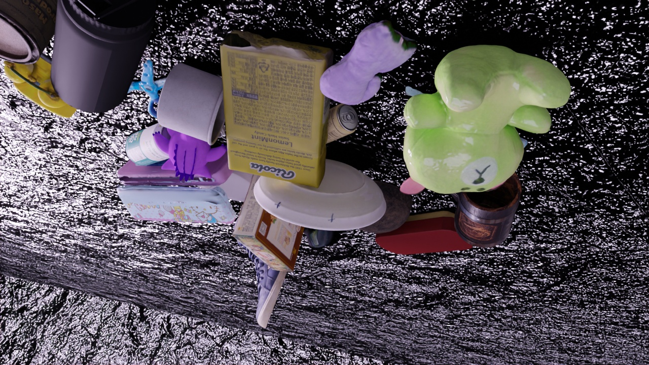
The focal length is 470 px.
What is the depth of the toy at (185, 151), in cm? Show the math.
Opposite edges: (152, 134), (223, 155)
Actual size across the line of sight ≈ 10.4 cm
Size in pixels = √((223 − 152)² + (155 − 134)²) = 74 px
Distance from the camera = focal length × actual size ÷ size in pixels = 470 × 10.4 ÷ 74 = 66.1 cm
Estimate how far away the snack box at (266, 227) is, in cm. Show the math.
Opposite edges: (253, 176), (291, 271)
Actual size across the line of sight ≈ 16.3 cm
Size in pixels = √((291 − 253)² + (271 − 176)²) = 102 px
Distance from the camera = focal length × actual size ÷ size in pixels = 470 × 16.3 ÷ 102 = 75.1 cm
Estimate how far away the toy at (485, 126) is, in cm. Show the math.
Opposite edges: (407, 100), (568, 100)
Actual size across the line of sight ≈ 16.3 cm
Size in pixels = 568 − 407 = 161 px
Distance from the camera = focal length × actual size ÷ size in pixels = 470 × 16.3 ÷ 161 = 47.6 cm
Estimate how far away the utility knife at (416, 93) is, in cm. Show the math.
Opposite edges: (405, 89), (527, 144)
Actual size across the line of sight ≈ 15.4 cm
Size in pixels = √((527 − 405)² + (144 − 89)²) = 134 px
Distance from the camera = focal length × actual size ÷ size in pixels = 470 × 15.4 ÷ 134 = 54.0 cm
